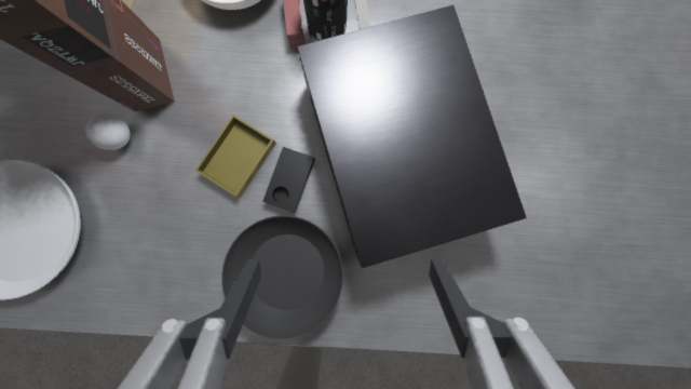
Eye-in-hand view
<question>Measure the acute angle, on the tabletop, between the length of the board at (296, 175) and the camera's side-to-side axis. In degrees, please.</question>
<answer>71</answer>
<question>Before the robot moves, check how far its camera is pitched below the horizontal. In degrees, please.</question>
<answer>85</answer>
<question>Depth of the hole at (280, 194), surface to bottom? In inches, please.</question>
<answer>0.5</answer>
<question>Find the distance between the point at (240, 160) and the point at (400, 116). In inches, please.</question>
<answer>8.3</answer>
